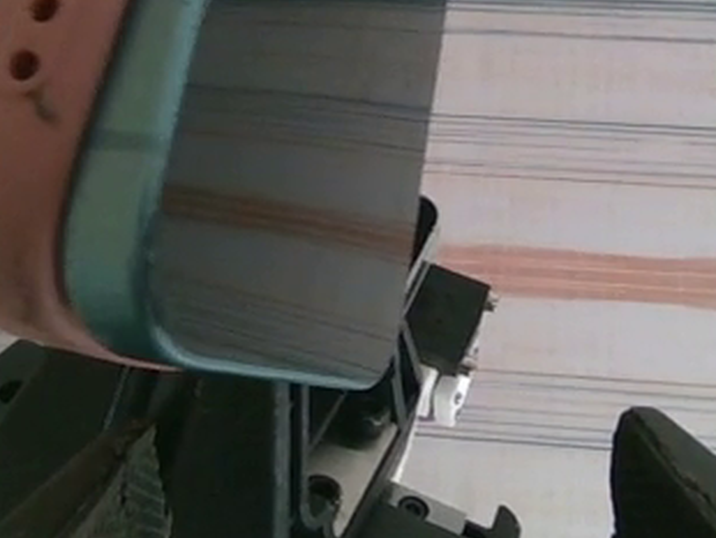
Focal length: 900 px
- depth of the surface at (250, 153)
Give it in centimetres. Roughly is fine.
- 8 centimetres
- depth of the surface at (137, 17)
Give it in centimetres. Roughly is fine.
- 6 centimetres
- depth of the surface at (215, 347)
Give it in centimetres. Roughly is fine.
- 8 centimetres
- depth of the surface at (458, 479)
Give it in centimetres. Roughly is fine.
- 64 centimetres
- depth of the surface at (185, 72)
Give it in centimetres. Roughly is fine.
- 7 centimetres
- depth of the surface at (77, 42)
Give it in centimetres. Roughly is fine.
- 6 centimetres
